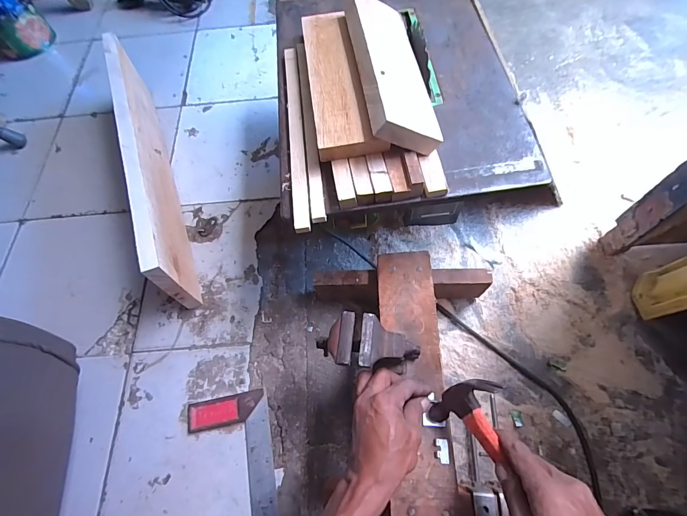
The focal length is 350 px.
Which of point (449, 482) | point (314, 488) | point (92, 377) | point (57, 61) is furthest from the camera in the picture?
point (57, 61)

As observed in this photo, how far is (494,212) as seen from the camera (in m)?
0.679

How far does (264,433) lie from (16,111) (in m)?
1.066

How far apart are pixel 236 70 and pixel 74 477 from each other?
0.889 metres

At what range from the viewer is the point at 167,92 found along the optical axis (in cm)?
87.2

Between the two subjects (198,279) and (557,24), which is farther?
(557,24)

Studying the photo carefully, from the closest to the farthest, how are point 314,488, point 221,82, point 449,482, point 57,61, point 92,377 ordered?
point 449,482 → point 314,488 → point 92,377 → point 221,82 → point 57,61

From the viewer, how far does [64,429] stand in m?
0.460

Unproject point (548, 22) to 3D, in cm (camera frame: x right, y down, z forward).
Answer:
(53.5, -61.5, 91.5)

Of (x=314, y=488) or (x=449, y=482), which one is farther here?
(x=314, y=488)

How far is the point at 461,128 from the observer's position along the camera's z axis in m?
0.468

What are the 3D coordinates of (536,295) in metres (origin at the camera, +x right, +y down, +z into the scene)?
(0.331, 0.065, 0.601)

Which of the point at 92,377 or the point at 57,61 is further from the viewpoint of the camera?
the point at 57,61

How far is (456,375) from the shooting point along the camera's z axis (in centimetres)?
56.0

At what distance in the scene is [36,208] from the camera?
0.758m

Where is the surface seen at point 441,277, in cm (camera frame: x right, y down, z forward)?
(15.2, 3.0, 54.3)

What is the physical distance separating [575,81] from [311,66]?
26.62 inches

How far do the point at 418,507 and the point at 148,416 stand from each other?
1.384 feet

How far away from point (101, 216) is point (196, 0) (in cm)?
70.3

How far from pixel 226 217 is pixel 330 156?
14.15 inches

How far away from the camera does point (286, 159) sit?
18.45 inches

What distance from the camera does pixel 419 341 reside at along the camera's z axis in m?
0.477

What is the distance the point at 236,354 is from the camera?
588 mm
